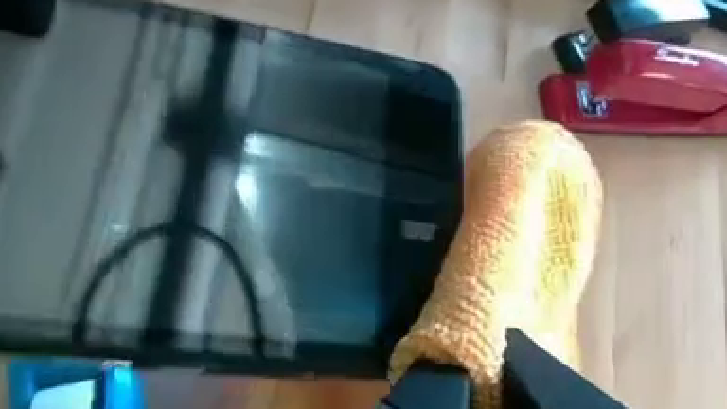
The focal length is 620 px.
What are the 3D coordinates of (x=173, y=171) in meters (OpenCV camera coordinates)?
(-0.036, -0.006, 0.125)

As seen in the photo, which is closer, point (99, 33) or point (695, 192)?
point (99, 33)

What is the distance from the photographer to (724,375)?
0.370 m

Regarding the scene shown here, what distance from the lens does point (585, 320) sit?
36.4cm

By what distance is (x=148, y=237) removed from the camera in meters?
0.120

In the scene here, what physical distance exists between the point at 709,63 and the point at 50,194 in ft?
1.308

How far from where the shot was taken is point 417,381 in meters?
0.081

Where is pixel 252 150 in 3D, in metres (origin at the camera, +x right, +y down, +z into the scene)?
(-0.022, -0.011, 0.129)

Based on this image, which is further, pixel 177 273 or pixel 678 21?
pixel 678 21

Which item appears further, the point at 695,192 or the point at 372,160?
the point at 695,192

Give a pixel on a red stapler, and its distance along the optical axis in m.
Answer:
(661, 84), 0.377 m

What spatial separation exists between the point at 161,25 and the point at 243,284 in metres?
0.055

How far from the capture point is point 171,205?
12.3cm

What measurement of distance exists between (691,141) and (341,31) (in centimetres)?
26.5

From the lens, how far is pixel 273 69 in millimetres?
134

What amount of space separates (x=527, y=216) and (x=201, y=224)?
0.063 m

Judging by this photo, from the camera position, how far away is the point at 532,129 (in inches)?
5.30

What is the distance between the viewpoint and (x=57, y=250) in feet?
0.381
